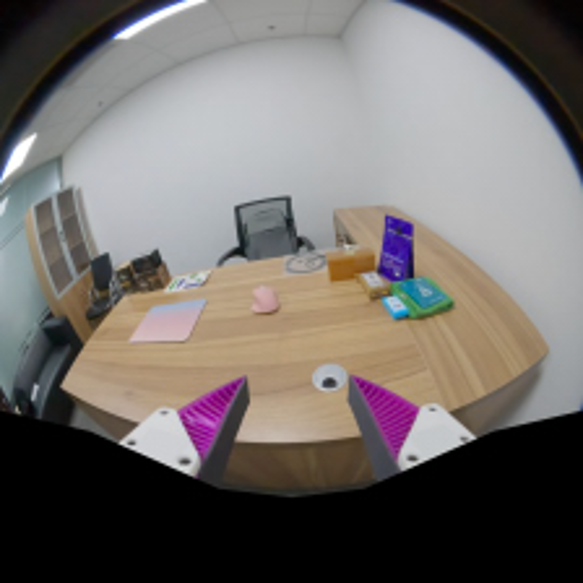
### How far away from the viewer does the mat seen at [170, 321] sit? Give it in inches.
about 26 in

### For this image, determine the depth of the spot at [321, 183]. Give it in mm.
about 1808 mm

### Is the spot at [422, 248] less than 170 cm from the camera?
yes

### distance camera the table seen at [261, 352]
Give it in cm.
about 50 cm

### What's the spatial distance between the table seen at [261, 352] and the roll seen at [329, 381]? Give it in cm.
about 17 cm

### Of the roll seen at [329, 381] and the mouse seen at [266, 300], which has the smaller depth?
the roll

